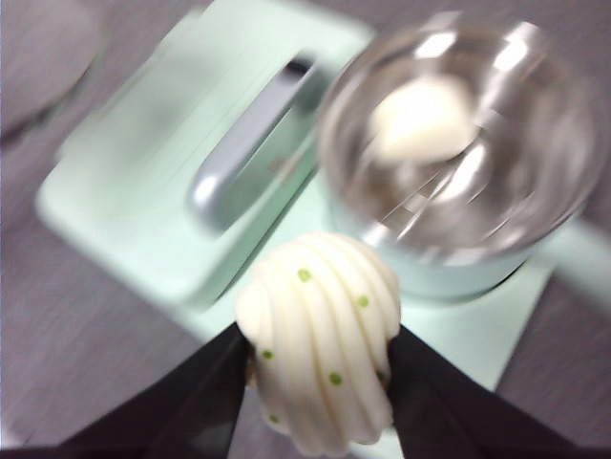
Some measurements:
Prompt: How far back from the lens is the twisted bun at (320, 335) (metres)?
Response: Depth: 0.100 m.

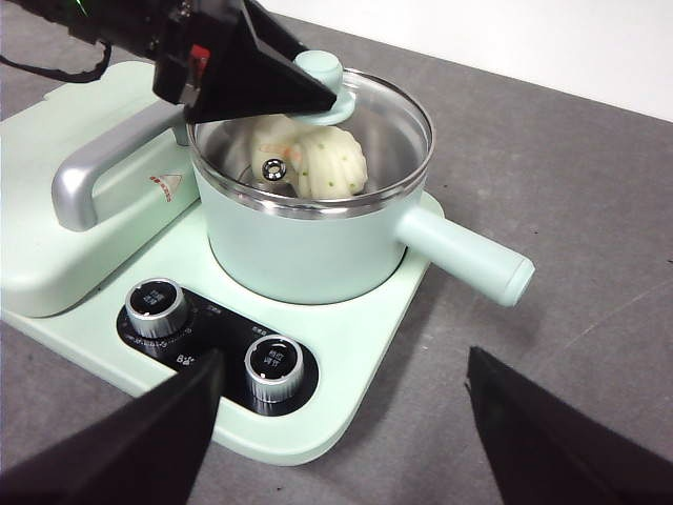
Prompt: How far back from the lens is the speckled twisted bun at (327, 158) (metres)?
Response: Depth: 0.309 m.

